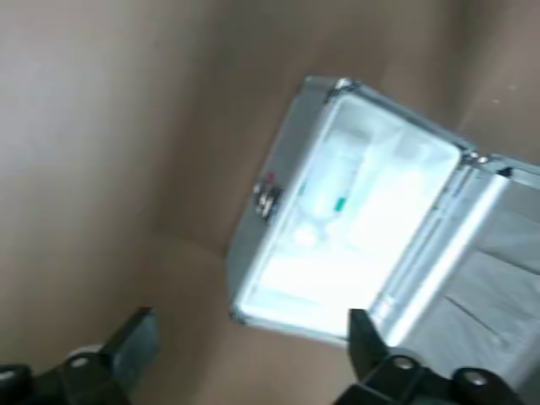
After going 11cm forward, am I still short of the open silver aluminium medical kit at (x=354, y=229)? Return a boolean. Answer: True
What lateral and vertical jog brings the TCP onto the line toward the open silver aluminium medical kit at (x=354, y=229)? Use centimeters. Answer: Right 8.6cm, up 0.9cm.
